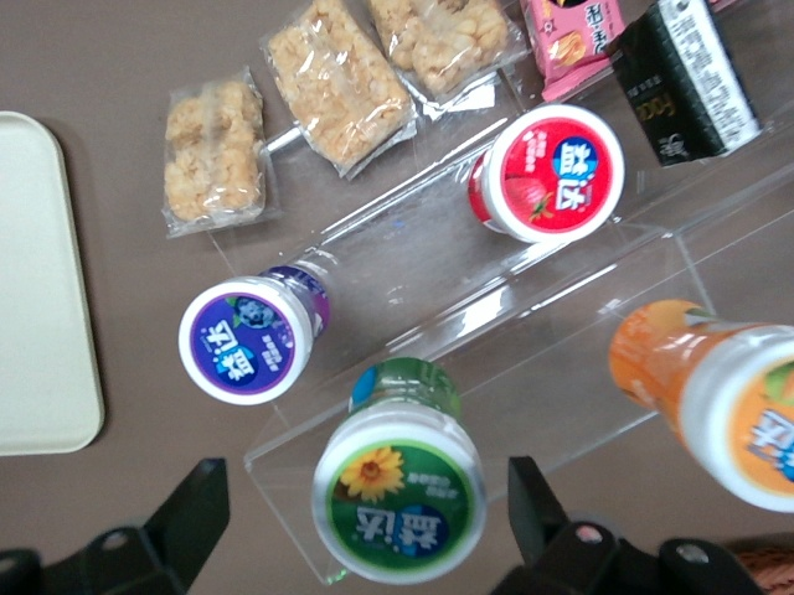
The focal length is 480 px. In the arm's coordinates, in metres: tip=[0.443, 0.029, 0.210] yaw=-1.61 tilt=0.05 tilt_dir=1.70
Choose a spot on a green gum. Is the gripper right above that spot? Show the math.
Green gum: at (400, 490)
Spot straight below the gripper: (372, 462)
Error right in the image ≈ 0.009 m
Error up in the image ≈ -0.005 m
Image right, in the arm's axes = (cos(yaw), sin(yaw)) = (cos(-1.61), sin(-1.61)) = (-0.039, -0.999)
Image up, in the arm's axes = (-sin(yaw), cos(yaw)) = (0.999, -0.039)
Move = error right × image right + error up × image up = 0.009 × (-0.039, -0.999) + (-0.005) × (0.999, -0.039) = (-0.005, -0.009) m
Target = tip + move = (0.443, 0.029) + (-0.005, -0.009) = (0.438, 0.020) m
Distance to move = √((-0.005)² + (-0.009)²) = 0.010 m
Lined up (within 0.02 m)? 0.010 < 0.02, so yes
